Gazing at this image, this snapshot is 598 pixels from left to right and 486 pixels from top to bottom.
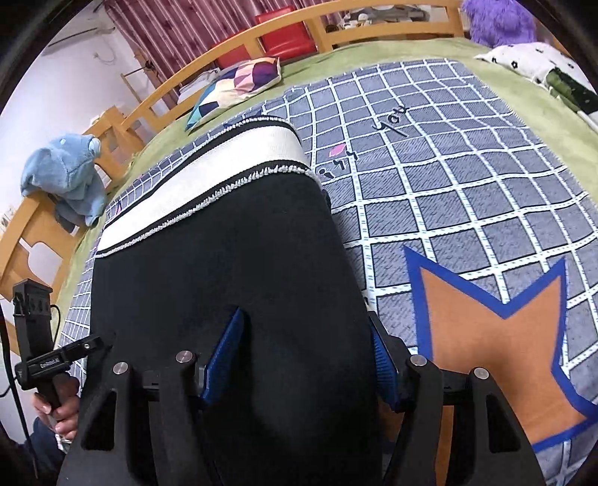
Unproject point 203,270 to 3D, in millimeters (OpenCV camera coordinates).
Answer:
(-63, 10, 136)

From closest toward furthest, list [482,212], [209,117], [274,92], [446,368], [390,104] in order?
[446,368] < [482,212] < [390,104] < [274,92] < [209,117]

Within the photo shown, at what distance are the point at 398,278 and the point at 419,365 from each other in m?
0.072

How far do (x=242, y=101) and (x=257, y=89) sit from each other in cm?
6.0

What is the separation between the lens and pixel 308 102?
1.066 feet

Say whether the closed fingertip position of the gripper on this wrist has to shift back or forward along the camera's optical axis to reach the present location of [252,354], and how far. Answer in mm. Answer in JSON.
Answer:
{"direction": "back", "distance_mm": 31}

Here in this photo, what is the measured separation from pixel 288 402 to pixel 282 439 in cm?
1.8

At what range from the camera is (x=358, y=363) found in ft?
0.291

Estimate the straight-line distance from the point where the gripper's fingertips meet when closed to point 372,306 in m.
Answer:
0.041

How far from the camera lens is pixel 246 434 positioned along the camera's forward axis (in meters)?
0.078

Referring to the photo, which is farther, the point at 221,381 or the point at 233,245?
the point at 233,245

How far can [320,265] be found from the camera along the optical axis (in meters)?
0.112

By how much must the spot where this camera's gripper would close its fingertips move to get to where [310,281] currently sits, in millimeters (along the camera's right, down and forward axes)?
(2, -24, -21)

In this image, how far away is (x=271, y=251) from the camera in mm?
121

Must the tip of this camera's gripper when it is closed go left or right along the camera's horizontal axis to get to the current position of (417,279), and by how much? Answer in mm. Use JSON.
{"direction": "right", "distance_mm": 69}

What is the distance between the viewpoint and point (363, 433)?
74 millimetres

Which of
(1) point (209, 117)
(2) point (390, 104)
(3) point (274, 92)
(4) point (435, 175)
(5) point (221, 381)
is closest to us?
(5) point (221, 381)

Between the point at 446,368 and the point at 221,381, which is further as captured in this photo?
the point at 446,368

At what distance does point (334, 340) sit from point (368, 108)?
30.7 centimetres

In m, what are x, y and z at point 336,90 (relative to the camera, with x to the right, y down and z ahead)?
(0.055, -0.272, 0.308)

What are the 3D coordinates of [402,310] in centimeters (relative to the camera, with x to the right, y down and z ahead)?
(5.8, 3.2, 12.3)

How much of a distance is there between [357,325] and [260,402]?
5.6 cm

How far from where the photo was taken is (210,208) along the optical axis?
0.152 m

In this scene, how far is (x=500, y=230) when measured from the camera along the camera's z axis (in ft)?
0.390

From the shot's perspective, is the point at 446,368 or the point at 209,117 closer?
the point at 446,368

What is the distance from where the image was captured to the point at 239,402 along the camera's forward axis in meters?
0.087

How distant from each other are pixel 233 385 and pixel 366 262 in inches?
4.36
